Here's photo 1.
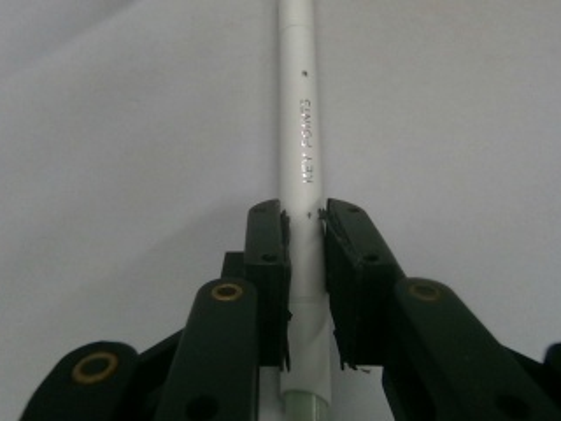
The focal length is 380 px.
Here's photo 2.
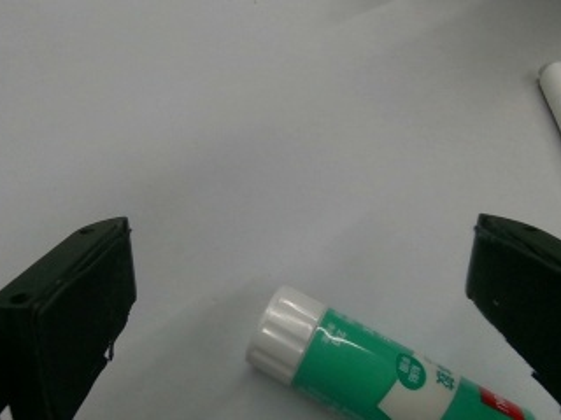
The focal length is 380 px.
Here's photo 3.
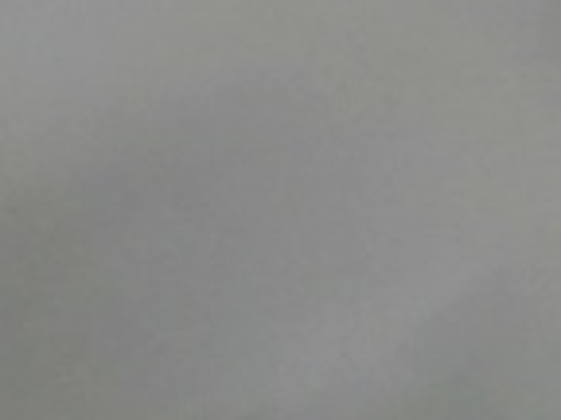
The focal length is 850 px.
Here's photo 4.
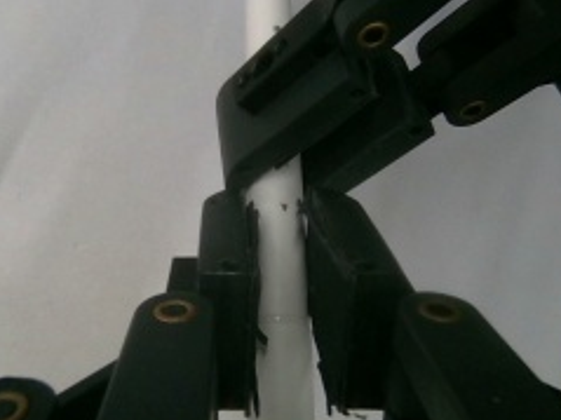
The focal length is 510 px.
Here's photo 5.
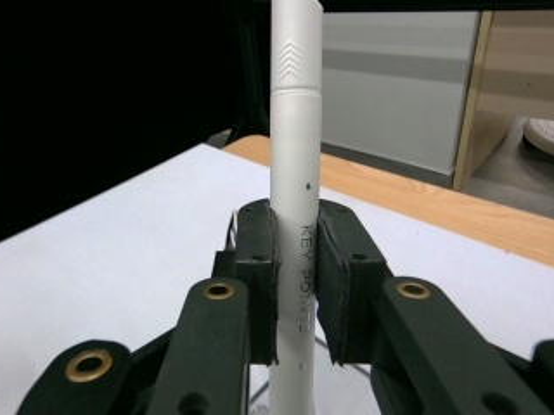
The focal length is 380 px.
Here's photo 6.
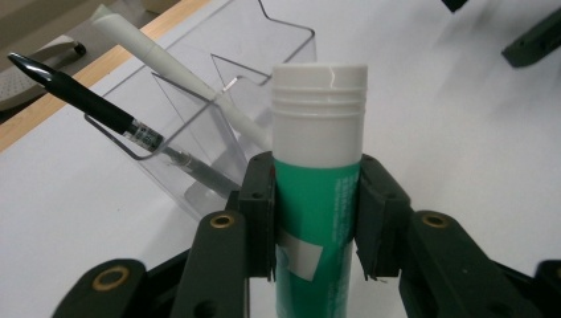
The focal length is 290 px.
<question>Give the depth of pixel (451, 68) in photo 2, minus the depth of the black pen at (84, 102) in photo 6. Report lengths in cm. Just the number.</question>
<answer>7.7</answer>
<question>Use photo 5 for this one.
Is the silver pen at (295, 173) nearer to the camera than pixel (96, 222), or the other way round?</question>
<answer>silver pen at (295, 173)</answer>
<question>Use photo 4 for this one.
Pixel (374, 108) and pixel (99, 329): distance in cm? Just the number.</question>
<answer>11.4</answer>
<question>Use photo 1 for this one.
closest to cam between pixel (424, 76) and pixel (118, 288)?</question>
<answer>pixel (118, 288)</answer>
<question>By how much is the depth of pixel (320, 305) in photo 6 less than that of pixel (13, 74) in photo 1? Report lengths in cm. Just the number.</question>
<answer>3.4</answer>
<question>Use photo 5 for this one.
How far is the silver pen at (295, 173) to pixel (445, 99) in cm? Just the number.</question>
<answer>139.4</answer>
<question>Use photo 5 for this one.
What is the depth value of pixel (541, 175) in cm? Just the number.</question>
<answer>150.8</answer>
